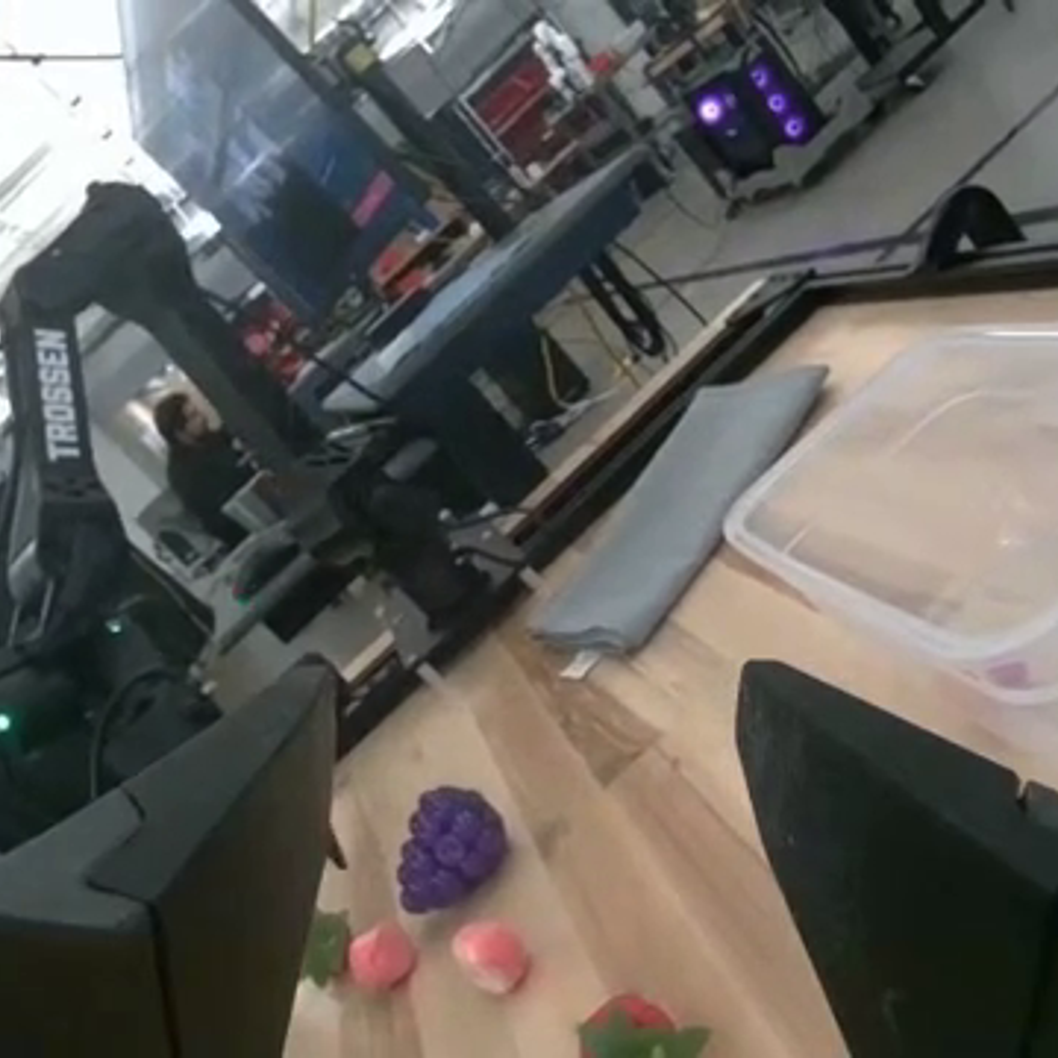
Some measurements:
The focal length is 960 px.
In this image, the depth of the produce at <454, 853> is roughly 0.466 meters.
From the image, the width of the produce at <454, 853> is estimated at 0.054 meters.
